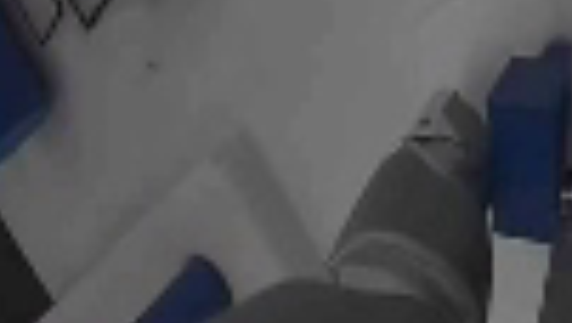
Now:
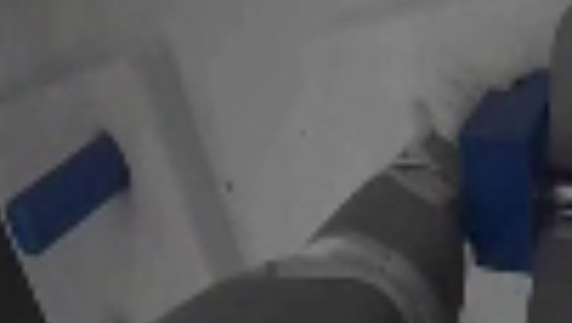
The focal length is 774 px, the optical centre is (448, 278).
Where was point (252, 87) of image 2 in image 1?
[353, 136]
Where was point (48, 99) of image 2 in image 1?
[123, 254]
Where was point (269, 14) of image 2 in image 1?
[359, 40]
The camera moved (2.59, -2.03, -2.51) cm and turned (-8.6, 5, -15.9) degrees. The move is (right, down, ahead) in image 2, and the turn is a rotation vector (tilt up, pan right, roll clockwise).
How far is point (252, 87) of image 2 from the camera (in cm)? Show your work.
Same point in image 1: (353, 136)
Lens distortion: too large to triangulate
Estimated depth ≈ 19.8 cm
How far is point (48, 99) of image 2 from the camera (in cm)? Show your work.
Same point in image 1: (123, 254)
Lens distortion: too large to triangulate
Estimated depth ≈ 23.6 cm
